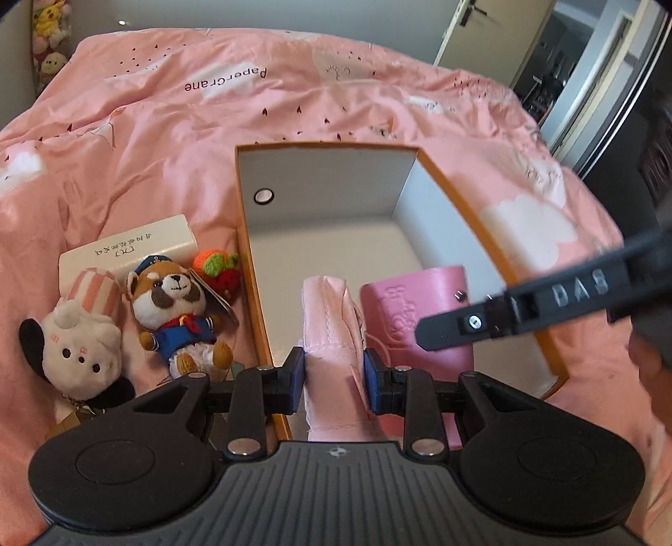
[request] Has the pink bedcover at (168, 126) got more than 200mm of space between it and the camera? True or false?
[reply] True.
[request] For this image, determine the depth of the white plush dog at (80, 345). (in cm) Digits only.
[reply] 17.6
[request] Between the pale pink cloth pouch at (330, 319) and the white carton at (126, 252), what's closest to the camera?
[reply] pale pink cloth pouch
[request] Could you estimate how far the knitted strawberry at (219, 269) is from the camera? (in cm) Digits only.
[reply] 27.1
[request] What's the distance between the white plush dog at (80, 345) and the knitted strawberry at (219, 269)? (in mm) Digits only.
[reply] 143
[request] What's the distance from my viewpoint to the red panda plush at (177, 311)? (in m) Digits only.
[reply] 0.230
